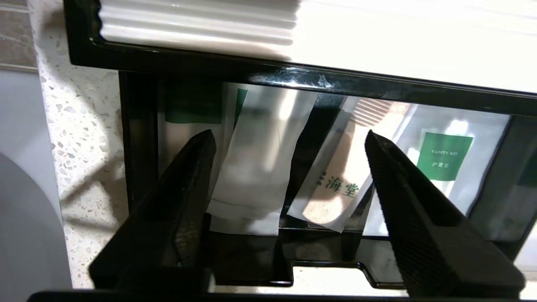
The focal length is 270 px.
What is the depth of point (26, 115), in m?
0.365
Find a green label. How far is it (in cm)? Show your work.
Location: (444, 157)
Opposite edges: (438, 180), (449, 134)
Size in pixels = √((449 − 438)² + (180 − 134)²) = 47 px
True size ≈ 2.8 cm
Distance = focal length × true size / size in pixels = 270 × 2.8 / 47 = 16.1 cm
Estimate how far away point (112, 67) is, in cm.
8.4
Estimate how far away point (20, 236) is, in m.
0.853
